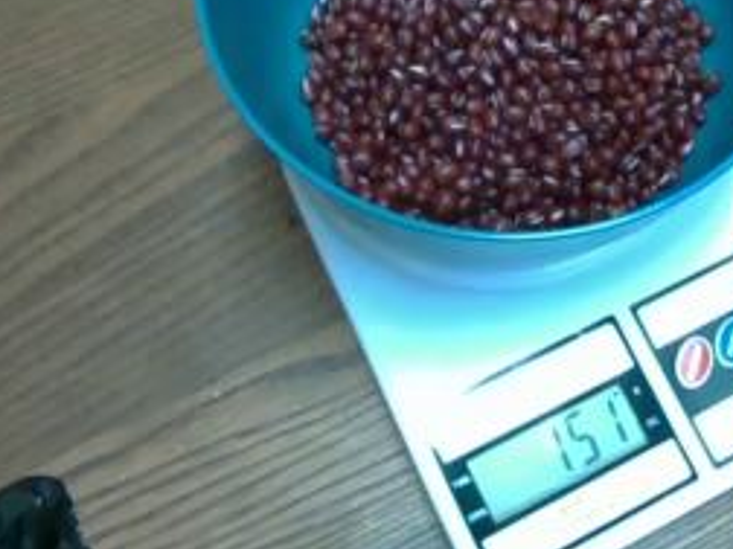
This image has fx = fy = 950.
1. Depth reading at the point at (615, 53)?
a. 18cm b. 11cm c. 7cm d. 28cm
d.
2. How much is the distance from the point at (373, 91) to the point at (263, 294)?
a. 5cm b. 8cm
b.
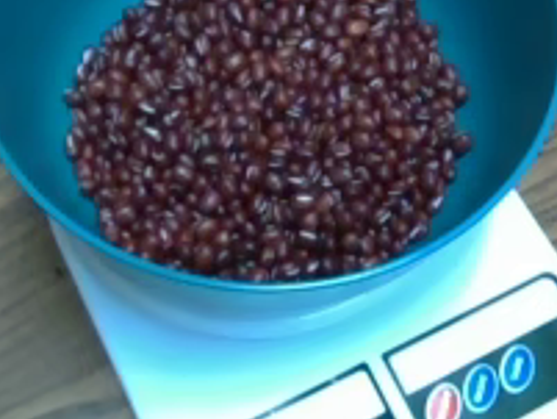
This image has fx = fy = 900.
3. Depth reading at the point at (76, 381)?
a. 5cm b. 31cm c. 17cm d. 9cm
b.
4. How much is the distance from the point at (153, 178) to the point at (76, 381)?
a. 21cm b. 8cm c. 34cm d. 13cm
b.
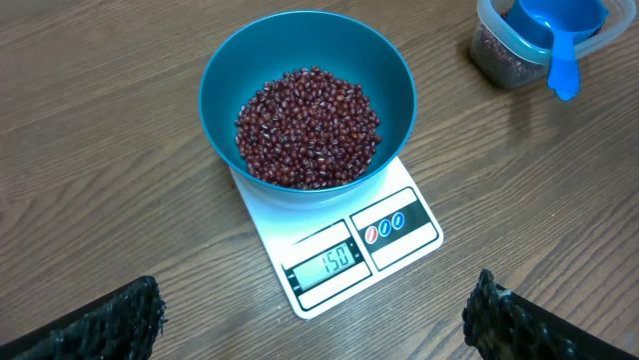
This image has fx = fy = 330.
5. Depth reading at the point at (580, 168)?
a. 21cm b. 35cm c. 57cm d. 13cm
b.
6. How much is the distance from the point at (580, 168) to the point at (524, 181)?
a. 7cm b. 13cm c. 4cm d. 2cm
a.
